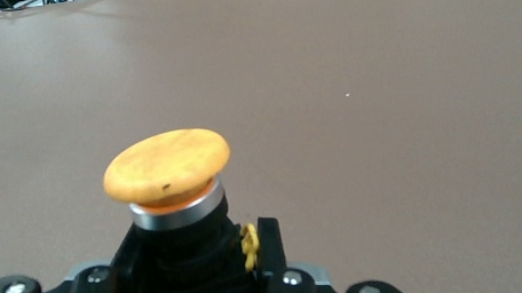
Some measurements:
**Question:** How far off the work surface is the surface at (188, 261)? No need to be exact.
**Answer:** Approx. 63 mm.

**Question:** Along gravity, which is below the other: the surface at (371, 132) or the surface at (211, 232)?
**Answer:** The surface at (371, 132).

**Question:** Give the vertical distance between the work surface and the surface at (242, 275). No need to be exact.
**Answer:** Approx. 52 mm.

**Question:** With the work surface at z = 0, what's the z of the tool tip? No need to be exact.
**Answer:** Approx. 29 mm.

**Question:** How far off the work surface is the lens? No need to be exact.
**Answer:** Approx. 156 mm.

